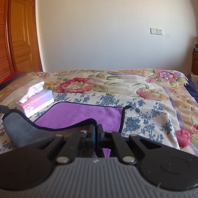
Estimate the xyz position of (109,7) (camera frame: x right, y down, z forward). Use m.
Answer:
(0.157, -1.221, 1.124)

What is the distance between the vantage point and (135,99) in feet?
1.38

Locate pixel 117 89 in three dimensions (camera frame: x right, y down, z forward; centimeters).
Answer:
(9.3, -5.0, 57.2)

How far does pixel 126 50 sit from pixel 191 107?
122.0 centimetres

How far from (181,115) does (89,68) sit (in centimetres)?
147.8

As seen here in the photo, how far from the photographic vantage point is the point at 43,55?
173.6 centimetres

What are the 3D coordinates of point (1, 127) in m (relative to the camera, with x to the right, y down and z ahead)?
(-0.372, 0.107, 0.300)

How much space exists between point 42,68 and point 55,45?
1.635 ft

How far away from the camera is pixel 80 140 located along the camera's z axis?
82 mm

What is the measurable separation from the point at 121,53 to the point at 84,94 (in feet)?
3.80

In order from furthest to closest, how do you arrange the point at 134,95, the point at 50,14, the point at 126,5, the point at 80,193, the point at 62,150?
1. the point at 50,14
2. the point at 126,5
3. the point at 134,95
4. the point at 62,150
5. the point at 80,193

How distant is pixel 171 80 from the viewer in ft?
2.02

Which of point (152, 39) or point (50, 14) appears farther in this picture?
point (50, 14)

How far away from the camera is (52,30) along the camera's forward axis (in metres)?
1.47

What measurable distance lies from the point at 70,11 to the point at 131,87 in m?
1.53

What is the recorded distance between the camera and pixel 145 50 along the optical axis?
4.254 feet

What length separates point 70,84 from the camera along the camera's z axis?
70.3 centimetres

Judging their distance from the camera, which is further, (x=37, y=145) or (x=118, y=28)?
(x=118, y=28)

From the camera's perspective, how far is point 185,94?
456 millimetres

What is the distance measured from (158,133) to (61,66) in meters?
1.80

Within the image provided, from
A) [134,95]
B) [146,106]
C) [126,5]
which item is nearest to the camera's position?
[146,106]

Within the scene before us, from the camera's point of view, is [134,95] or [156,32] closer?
[134,95]

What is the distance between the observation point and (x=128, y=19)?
115.8cm
